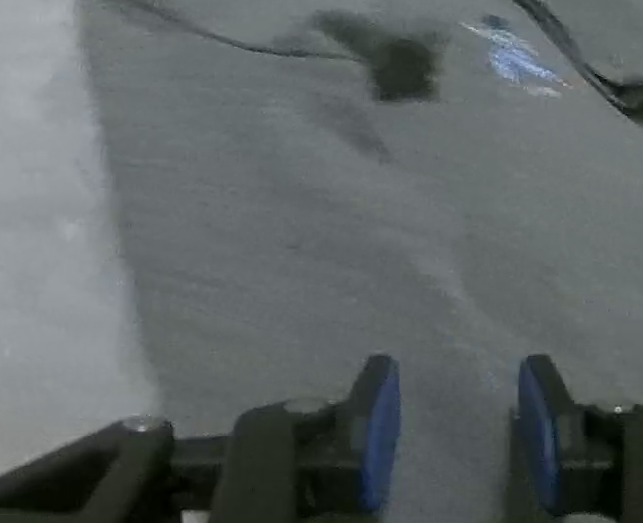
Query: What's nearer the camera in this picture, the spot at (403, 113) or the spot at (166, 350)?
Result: The spot at (166, 350)
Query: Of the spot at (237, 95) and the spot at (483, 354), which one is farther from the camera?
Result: The spot at (237, 95)
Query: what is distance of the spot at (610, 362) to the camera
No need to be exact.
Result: 20 centimeters
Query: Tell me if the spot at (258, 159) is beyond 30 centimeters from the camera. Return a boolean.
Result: False
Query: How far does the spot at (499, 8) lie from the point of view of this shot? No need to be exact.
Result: 30 centimeters
